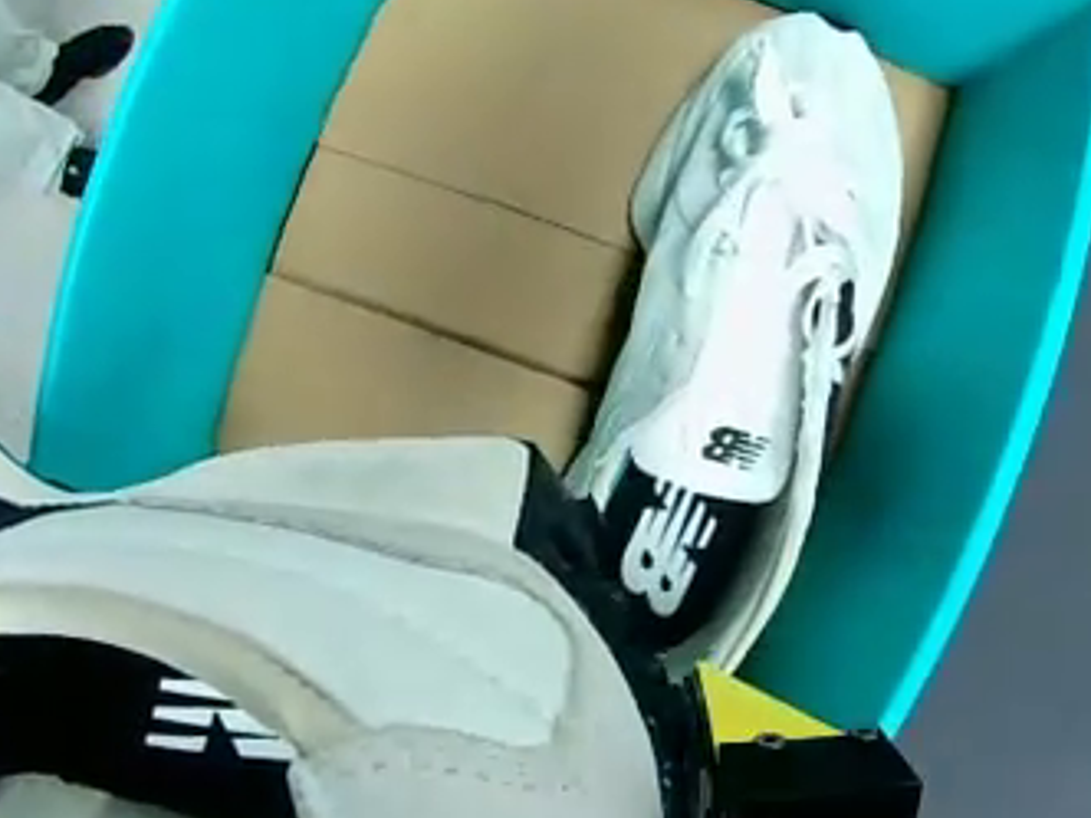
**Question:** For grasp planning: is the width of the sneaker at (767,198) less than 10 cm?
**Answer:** Yes

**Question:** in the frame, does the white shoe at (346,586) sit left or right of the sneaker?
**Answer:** left

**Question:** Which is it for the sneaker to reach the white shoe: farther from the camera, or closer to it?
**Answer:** closer

